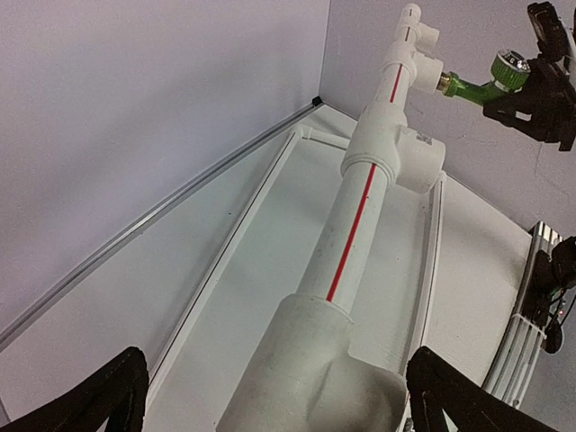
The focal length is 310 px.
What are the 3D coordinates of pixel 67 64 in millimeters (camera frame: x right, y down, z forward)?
(-306, -210, 332)

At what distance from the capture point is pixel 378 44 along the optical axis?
67.2 centimetres

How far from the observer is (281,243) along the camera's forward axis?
58.8 cm

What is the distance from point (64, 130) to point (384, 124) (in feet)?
1.514

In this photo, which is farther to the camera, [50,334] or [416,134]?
[50,334]

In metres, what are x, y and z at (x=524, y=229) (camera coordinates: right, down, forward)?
(0.661, 0.050, 0.648)

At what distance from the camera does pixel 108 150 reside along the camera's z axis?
1.577 feet

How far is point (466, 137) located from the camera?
65.4 centimetres

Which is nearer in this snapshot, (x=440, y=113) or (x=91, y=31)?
(x=91, y=31)

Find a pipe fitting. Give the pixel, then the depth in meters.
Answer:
[314, 378], 0.094 meters

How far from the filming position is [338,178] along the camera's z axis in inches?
27.37

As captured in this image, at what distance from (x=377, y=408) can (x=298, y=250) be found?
49.3 centimetres

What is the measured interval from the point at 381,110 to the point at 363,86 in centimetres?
68.0

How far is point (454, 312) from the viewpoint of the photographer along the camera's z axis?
50.3cm

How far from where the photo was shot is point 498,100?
242 mm

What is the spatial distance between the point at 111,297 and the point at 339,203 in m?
0.526

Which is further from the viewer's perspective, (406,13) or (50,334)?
(50,334)

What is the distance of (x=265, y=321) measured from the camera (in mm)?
494
